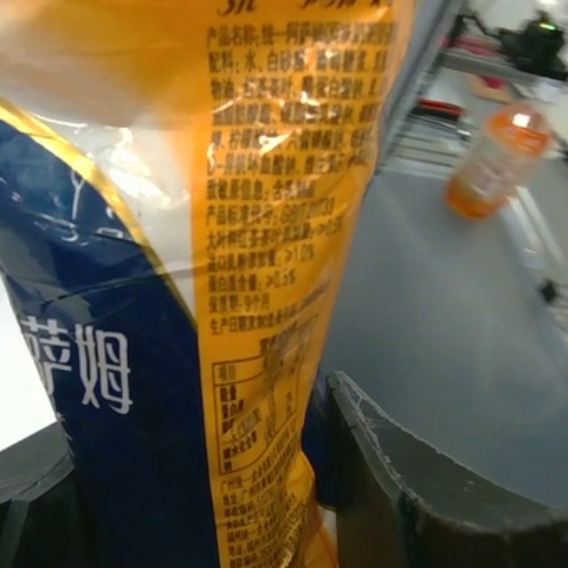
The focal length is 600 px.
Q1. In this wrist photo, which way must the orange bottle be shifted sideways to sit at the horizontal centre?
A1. left

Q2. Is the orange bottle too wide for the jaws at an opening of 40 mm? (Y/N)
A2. Y

